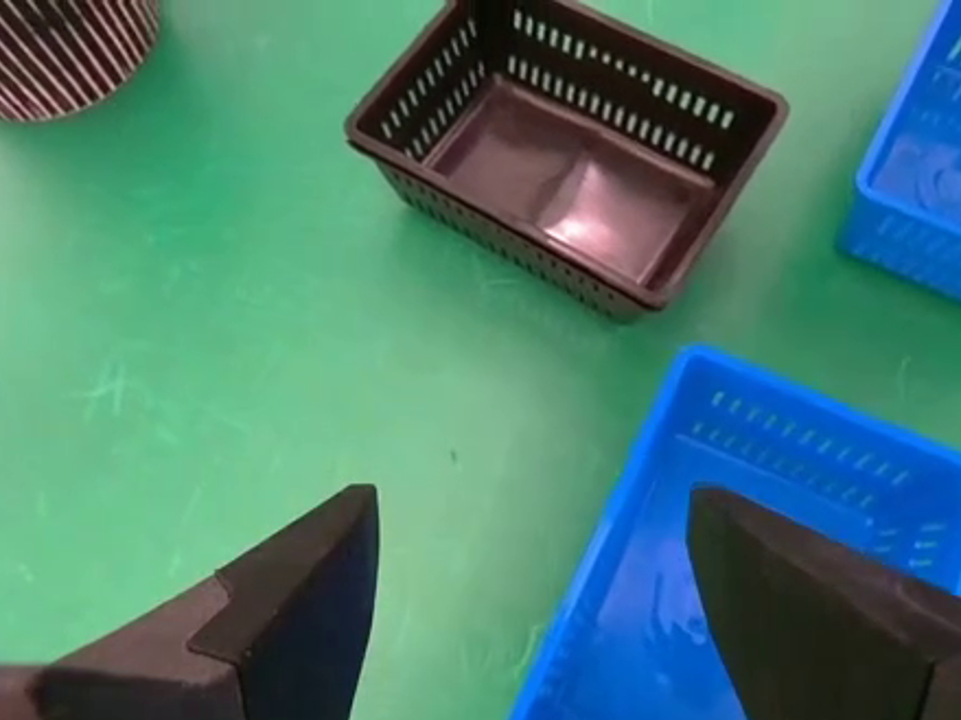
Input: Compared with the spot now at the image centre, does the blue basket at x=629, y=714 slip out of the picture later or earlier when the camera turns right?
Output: later
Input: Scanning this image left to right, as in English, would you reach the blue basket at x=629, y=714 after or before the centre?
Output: after
